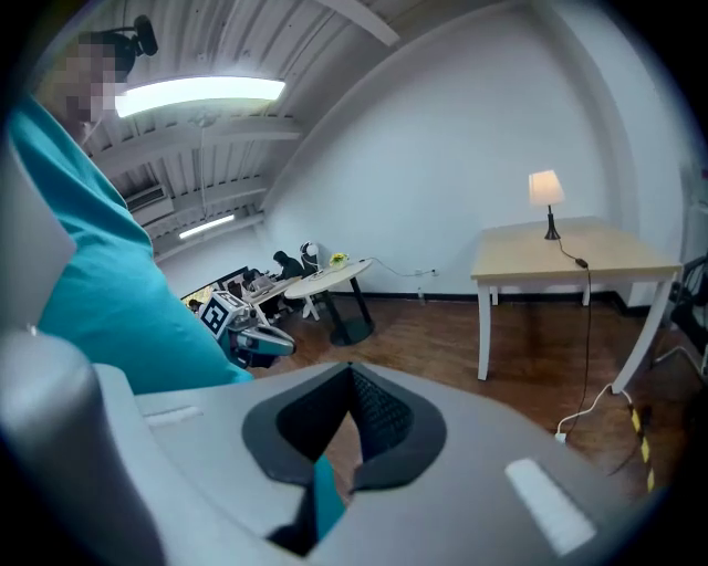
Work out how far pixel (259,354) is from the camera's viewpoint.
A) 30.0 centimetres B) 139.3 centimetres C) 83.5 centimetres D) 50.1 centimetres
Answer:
A
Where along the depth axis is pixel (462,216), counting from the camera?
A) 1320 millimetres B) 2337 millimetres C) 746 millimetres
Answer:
A
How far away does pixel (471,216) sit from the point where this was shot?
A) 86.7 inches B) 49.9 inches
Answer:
B
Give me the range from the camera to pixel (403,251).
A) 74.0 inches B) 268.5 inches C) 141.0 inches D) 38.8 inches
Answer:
A
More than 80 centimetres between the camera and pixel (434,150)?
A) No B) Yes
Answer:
B
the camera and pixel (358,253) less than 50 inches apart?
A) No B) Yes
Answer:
A
